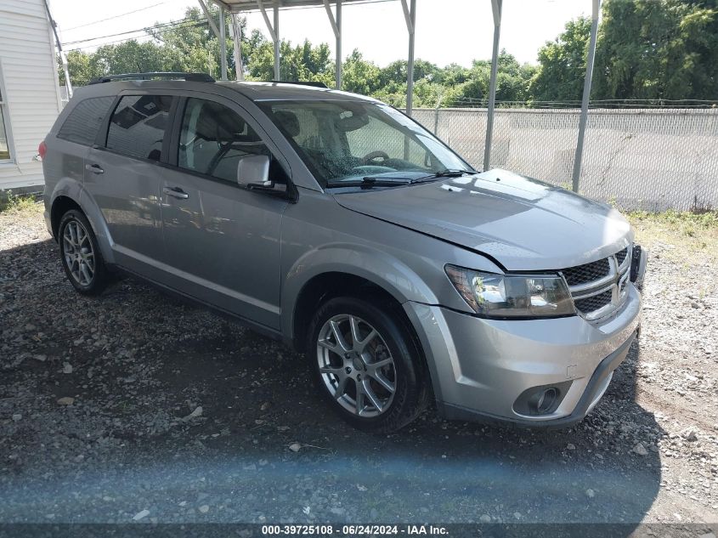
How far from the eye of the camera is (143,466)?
9.47ft

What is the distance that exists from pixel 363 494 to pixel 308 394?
102 cm

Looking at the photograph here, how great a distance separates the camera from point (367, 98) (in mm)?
4535

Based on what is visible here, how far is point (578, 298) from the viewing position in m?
2.72

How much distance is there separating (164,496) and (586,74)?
292 inches

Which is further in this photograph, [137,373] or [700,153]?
[700,153]

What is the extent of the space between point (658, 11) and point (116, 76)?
39280mm

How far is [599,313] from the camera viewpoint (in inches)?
112

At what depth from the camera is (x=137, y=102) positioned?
4.39m

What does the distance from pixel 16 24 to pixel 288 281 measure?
33.9 feet

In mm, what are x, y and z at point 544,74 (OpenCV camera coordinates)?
(14788, -15534, 44969)

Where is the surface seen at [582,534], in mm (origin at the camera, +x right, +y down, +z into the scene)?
(995, 1180, 2508)

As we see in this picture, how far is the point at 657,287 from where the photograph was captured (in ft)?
19.2

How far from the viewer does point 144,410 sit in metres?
3.41

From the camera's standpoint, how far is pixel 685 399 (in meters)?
3.73

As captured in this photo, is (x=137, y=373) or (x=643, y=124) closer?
(x=137, y=373)

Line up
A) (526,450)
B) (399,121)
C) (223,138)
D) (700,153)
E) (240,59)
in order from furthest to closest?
(240,59)
(700,153)
(399,121)
(223,138)
(526,450)

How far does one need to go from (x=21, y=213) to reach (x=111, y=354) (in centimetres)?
638

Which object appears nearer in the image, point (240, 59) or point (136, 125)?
point (136, 125)

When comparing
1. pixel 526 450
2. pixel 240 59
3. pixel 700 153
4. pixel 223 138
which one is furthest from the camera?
pixel 240 59

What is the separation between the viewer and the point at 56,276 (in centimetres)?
582

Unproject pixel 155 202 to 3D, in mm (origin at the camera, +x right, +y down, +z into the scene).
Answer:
(-1454, -472, 4016)

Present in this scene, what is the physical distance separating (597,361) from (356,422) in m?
1.32
